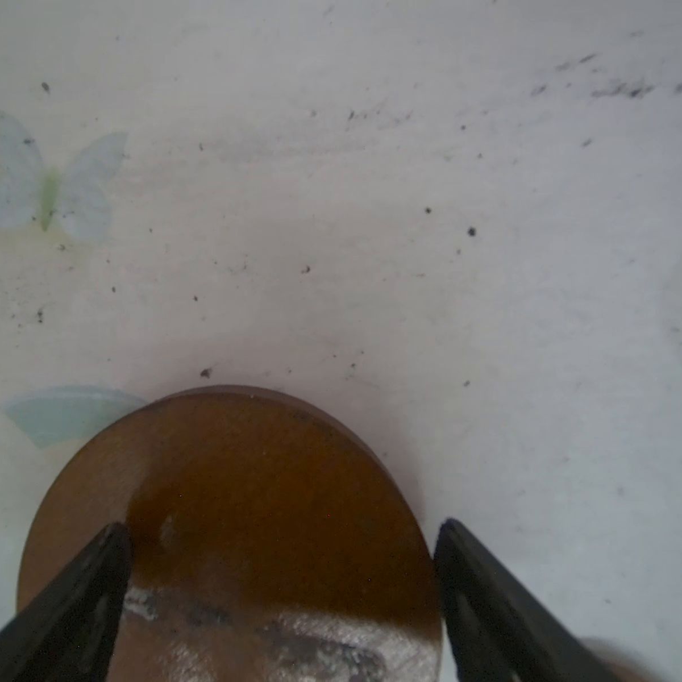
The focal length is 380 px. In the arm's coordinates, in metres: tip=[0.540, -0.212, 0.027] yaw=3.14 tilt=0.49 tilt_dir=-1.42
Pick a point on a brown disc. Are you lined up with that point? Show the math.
Brown disc: pixel (225, 472)
Spot straight below the gripper: (281, 550)
Offset right in the picture ≈ -0.013 m
Offset up in the picture ≈ 0.019 m
Picture right, in the arm's axes = (cos(yaw), sin(yaw)) = (cos(3.14), sin(3.14)) = (-1.000, 0.002)
Picture up, in the arm's axes = (-sin(yaw), cos(yaw)) = (-0.002, -1.000)
Move = offset right × picture right + offset up × picture up = -0.013 × (-1.000, 0.002) + 0.019 × (-0.002, -1.000) = (0.013, -0.019) m
Target = tip + move = (0.540, -0.212) + (0.013, -0.019) = (0.553, -0.231) m
Distance to move = √(0.013² + (-0.019)²) = 0.023 m
Lined up (within 0.02 m)? 0.023 ≥ 0.02, so no
